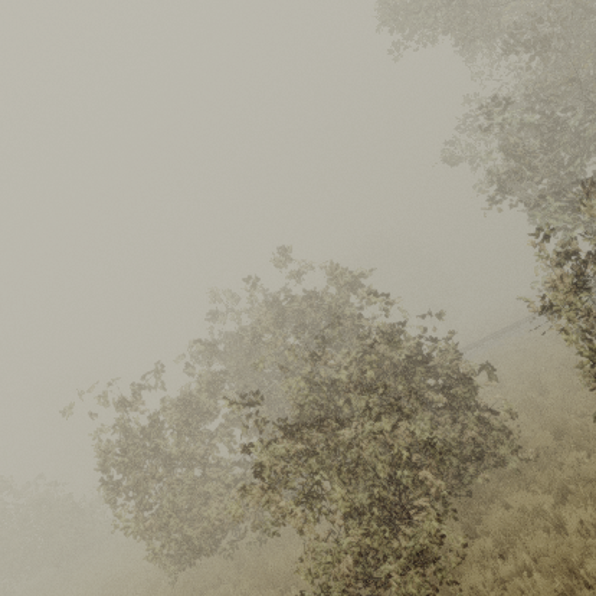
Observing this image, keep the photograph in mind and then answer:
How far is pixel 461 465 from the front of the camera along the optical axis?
9484 mm

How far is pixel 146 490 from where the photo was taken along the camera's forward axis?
34.8ft

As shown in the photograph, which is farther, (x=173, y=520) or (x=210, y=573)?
(x=210, y=573)

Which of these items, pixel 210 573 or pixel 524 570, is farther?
pixel 210 573

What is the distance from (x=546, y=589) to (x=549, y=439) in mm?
4741

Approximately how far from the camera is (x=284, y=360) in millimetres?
13303

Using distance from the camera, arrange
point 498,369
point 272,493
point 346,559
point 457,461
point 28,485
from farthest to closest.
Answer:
point 28,485 > point 498,369 > point 457,461 > point 272,493 > point 346,559

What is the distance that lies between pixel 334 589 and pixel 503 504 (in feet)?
15.1

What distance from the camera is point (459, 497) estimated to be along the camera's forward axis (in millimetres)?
9696

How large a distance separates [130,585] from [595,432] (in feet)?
48.2

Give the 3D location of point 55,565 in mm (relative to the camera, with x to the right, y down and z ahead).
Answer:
(-12009, 13059, 23377)

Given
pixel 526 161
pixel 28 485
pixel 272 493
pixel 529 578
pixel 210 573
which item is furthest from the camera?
pixel 28 485

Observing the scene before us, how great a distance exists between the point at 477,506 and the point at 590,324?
15.3ft

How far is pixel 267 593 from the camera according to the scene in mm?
10117

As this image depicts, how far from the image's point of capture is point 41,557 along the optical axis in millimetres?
23885

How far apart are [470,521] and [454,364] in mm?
2950

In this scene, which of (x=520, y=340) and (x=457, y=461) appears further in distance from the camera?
(x=520, y=340)

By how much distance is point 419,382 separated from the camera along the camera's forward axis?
982cm

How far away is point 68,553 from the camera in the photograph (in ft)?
81.1

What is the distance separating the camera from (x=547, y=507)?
812cm

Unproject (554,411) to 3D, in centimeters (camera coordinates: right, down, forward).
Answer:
(685, 296, 1286)

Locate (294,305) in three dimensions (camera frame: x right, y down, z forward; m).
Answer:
(-0.13, 0.18, 12.93)
